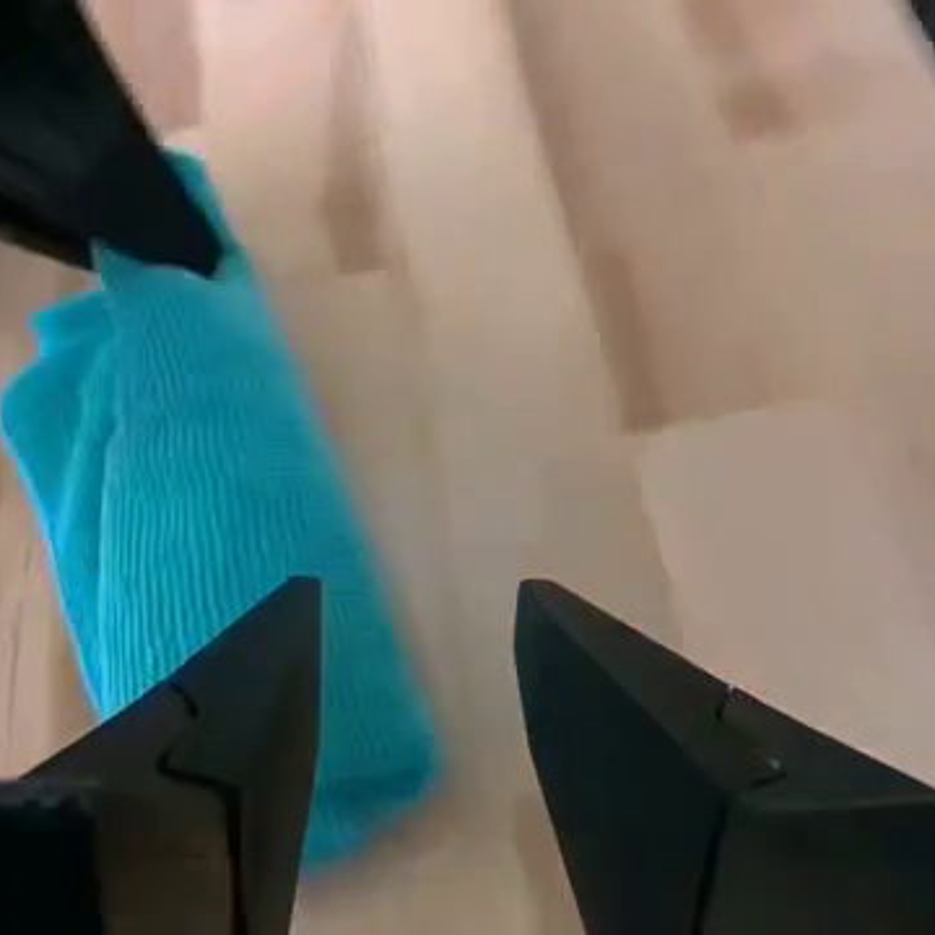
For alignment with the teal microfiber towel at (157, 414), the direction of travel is left.
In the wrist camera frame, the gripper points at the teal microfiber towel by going up.
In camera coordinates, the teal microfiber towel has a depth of 16.1 cm.
